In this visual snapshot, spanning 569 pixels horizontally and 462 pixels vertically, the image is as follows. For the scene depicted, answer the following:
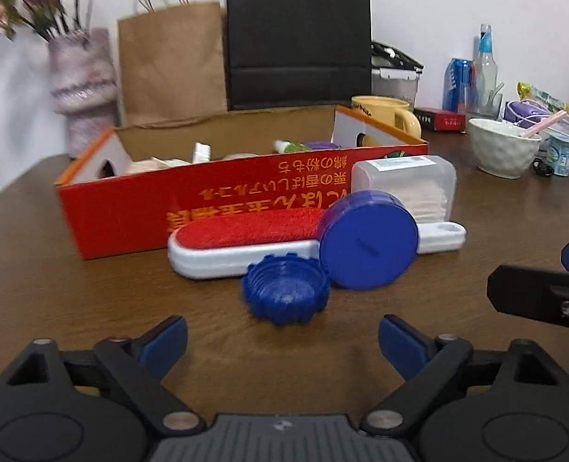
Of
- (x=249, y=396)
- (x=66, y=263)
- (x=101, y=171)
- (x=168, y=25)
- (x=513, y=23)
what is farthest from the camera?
(x=513, y=23)

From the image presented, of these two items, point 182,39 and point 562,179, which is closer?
point 562,179

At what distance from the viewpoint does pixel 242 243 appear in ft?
0.769

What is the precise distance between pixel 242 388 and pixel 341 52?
0.564 meters

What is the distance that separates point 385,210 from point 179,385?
152mm

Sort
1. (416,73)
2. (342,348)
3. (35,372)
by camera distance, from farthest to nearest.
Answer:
1. (416,73)
2. (342,348)
3. (35,372)

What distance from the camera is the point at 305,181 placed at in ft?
0.923

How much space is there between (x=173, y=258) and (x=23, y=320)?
0.130m

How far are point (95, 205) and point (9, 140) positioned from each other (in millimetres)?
640

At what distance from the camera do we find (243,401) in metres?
0.156

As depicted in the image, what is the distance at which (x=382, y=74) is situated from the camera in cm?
57.5

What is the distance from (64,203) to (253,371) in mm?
193

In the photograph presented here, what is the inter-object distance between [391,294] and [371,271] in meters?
0.024

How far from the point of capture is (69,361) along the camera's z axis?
8.1 centimetres

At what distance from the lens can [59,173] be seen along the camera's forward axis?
0.500 m

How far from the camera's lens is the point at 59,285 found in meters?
0.236

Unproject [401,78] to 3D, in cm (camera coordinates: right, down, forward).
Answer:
(22.0, -28.7, 58.4)

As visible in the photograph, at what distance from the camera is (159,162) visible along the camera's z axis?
385mm

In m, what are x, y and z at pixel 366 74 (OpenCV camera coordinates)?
(0.147, -0.283, 0.570)

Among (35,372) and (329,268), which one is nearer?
(35,372)

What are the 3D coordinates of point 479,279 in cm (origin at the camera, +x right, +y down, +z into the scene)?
(14.8, 3.7, 23.3)

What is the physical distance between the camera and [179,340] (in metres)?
0.134

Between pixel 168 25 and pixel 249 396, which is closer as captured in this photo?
pixel 249 396
